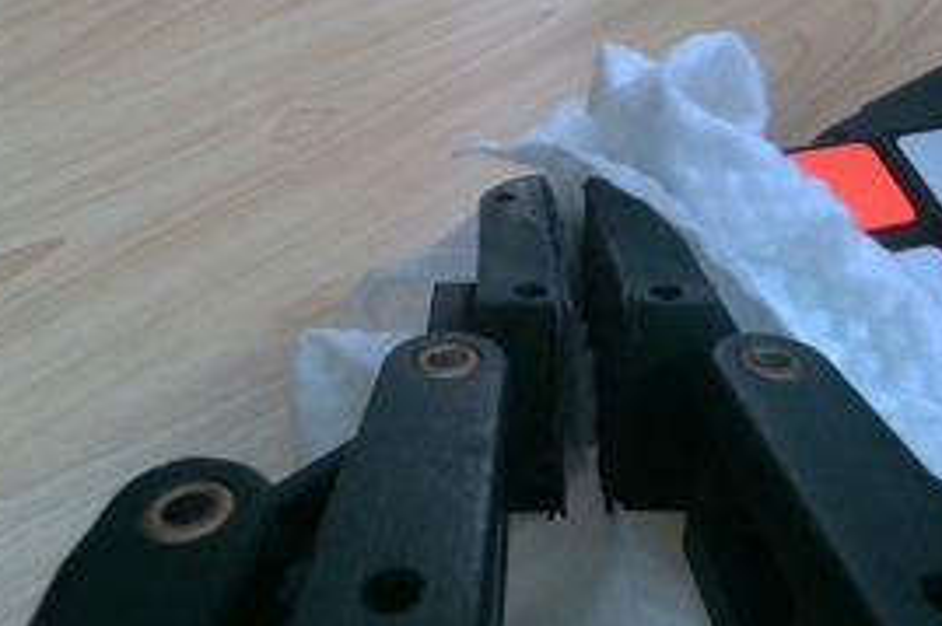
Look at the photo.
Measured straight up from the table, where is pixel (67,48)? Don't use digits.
Zero centimetres.
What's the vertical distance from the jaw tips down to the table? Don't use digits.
Eight centimetres.
